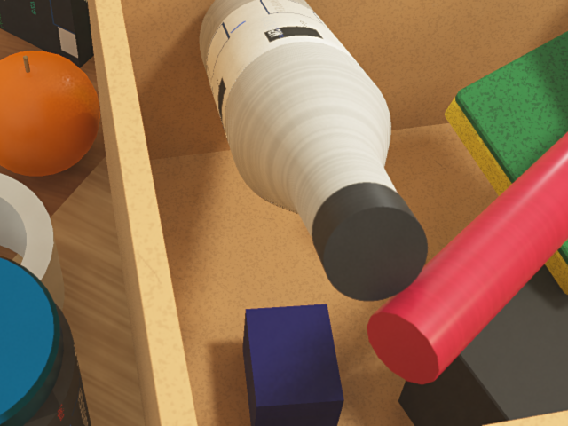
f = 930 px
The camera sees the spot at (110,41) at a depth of 30 cm.
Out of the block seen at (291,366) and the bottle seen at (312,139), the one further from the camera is the block.
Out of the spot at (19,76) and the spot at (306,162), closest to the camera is the spot at (306,162).
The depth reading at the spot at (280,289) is 50 cm.
